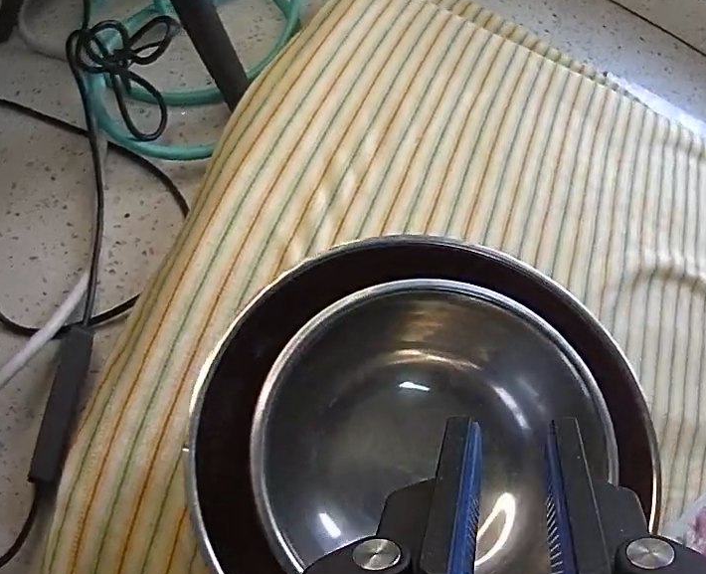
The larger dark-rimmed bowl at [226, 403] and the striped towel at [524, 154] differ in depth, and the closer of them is the larger dark-rimmed bowl.
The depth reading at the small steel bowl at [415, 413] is 19.4 cm.
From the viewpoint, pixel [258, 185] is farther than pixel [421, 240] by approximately 7.2 cm.
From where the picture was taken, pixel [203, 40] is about 26.7 cm away.
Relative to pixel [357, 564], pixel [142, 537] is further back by 12.4 cm.
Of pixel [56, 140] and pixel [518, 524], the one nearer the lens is pixel [518, 524].
